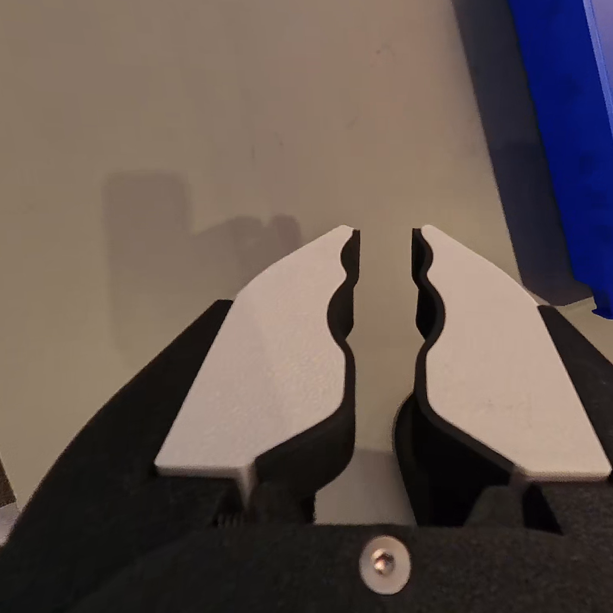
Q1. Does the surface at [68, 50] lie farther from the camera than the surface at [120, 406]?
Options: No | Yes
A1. Yes

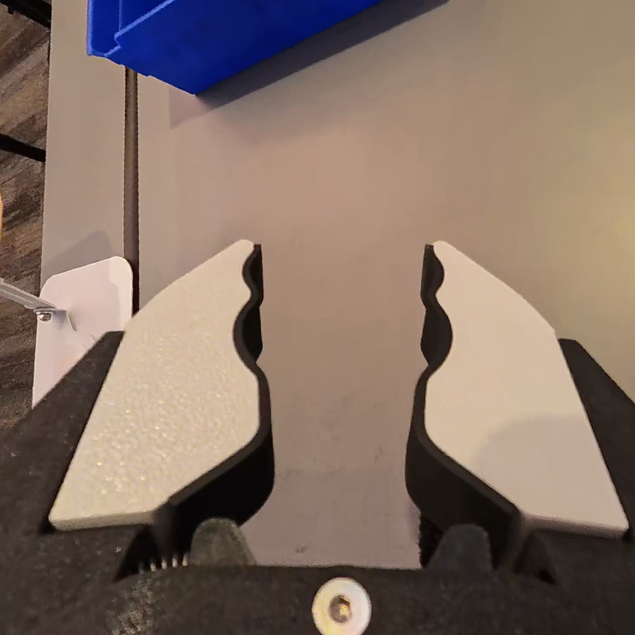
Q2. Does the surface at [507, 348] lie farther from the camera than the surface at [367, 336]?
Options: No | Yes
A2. No

